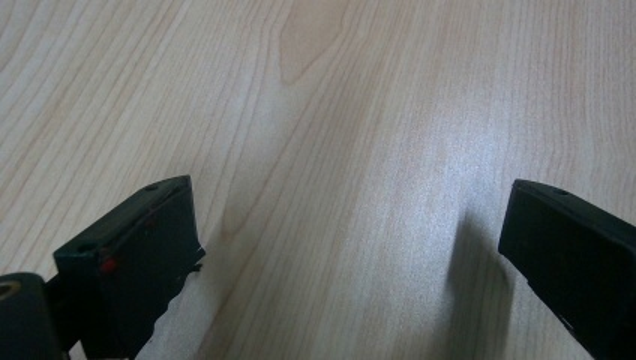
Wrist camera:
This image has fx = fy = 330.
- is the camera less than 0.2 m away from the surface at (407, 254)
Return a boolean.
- True
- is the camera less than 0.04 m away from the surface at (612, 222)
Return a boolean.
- False
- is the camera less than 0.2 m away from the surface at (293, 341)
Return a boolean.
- True
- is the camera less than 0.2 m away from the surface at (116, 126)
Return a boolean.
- True
